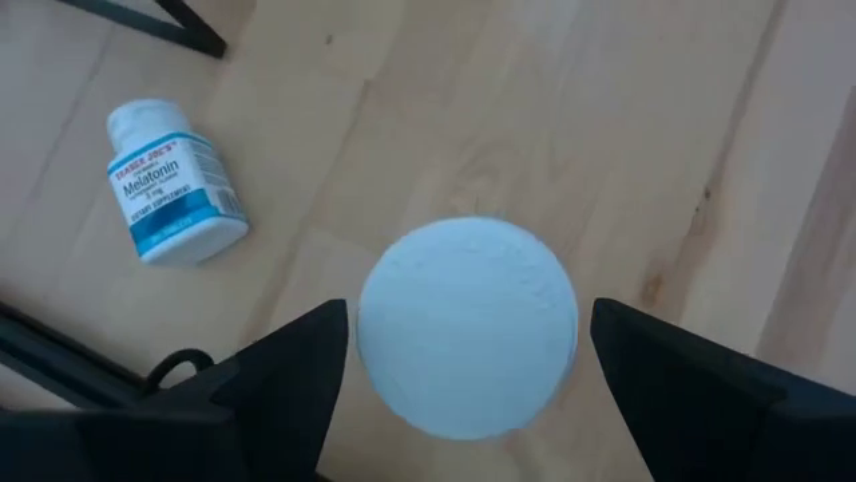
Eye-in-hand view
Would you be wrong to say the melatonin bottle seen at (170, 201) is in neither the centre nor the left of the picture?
Yes.

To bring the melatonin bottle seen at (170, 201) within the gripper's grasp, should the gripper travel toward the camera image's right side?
No.

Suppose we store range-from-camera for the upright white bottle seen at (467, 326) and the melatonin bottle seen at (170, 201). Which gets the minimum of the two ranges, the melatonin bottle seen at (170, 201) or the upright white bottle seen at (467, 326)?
The upright white bottle.

